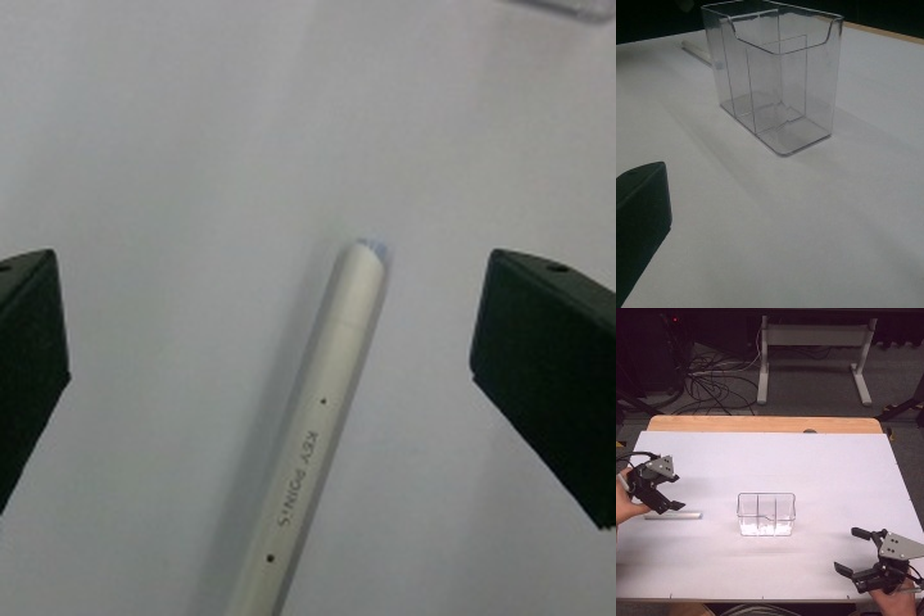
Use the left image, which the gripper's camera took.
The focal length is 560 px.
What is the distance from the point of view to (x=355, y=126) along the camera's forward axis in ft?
0.647

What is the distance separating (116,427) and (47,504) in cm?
3.4

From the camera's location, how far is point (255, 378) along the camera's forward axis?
0.183 metres

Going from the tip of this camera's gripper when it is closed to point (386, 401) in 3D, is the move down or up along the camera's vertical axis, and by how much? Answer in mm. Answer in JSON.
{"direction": "down", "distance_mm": 28}

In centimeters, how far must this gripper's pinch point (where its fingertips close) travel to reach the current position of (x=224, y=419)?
8.0

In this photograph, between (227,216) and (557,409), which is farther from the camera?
(227,216)

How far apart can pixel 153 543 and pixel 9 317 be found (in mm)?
122

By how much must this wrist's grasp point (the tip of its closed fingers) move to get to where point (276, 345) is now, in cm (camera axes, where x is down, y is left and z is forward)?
(1.0, 0.5, 7.3)

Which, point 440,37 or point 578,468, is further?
point 440,37

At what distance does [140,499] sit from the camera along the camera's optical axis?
176 millimetres

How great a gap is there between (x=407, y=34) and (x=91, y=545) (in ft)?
0.674

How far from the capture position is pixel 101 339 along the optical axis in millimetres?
183

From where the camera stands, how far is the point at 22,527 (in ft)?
0.567

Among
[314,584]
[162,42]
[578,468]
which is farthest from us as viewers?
[162,42]

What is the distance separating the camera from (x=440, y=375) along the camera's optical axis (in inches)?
7.31

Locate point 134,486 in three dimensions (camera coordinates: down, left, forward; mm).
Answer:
(58, 57, 176)

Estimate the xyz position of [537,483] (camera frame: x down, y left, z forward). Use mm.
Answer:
(54, -70, 182)

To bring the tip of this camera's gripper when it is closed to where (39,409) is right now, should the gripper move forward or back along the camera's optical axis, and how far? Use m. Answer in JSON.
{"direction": "back", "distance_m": 0.024}

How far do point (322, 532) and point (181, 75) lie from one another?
164 mm

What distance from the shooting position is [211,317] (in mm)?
185

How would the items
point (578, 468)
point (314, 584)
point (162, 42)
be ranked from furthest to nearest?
point (162, 42) > point (314, 584) > point (578, 468)

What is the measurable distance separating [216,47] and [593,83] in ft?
0.428

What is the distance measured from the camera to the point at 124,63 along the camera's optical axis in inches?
7.79

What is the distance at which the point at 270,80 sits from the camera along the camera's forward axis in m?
0.198

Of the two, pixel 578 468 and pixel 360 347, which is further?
pixel 360 347

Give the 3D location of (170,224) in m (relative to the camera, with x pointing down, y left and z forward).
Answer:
(-0.029, 0.048, 0.190)
